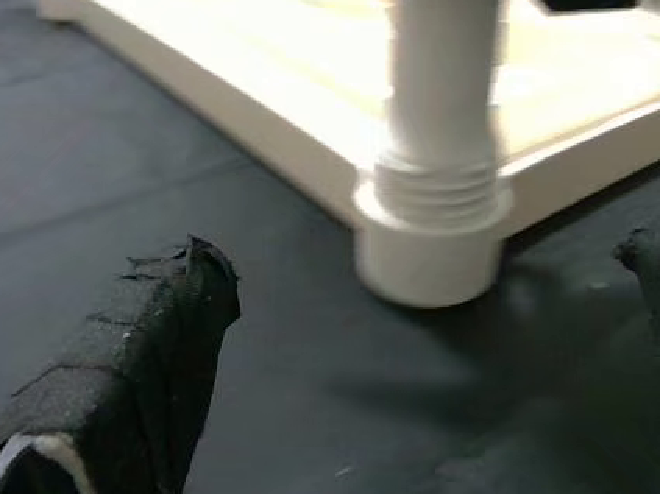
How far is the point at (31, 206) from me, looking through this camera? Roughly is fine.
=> Around 30 cm.
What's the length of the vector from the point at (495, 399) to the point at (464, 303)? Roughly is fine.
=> Around 4 cm.
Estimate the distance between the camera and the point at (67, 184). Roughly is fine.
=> Around 32 cm.
